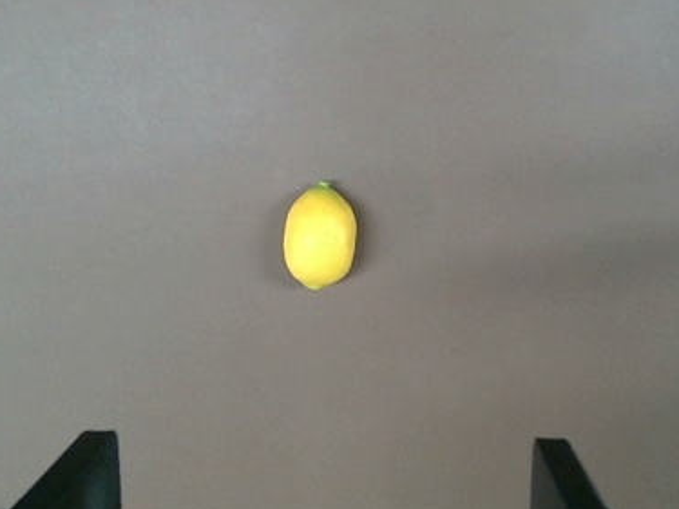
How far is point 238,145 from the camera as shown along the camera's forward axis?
62.9 centimetres

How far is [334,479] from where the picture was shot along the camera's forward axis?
68.9 centimetres

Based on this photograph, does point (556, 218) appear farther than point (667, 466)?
No

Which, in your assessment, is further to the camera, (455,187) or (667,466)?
(667,466)

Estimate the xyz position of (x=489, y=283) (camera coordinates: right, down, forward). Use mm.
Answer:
(139, 26, 648)

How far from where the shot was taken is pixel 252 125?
24.63 inches

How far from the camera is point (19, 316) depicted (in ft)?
2.187

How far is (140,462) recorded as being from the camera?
0.692 m

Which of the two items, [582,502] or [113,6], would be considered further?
[113,6]

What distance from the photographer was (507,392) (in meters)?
0.668

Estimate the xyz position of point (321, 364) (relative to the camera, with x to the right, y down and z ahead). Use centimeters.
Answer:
(-1.6, 10.3, 66.8)

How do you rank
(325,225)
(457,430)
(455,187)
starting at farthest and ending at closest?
1. (457,430)
2. (455,187)
3. (325,225)

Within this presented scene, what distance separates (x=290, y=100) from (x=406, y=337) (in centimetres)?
24.3

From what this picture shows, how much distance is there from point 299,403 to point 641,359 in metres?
0.326

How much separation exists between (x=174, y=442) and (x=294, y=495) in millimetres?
125

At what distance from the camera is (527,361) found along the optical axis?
2.169 feet

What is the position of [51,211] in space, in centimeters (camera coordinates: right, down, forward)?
(-26.1, -4.0, 64.6)

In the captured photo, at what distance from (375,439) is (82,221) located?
13.37 inches

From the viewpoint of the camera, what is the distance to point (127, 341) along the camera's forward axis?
66.8cm

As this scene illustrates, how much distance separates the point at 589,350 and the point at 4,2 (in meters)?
0.615

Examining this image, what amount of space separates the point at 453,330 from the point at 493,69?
0.241 m

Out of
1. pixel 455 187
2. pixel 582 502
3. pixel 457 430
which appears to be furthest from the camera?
pixel 457 430

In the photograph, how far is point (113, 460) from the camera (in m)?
0.152
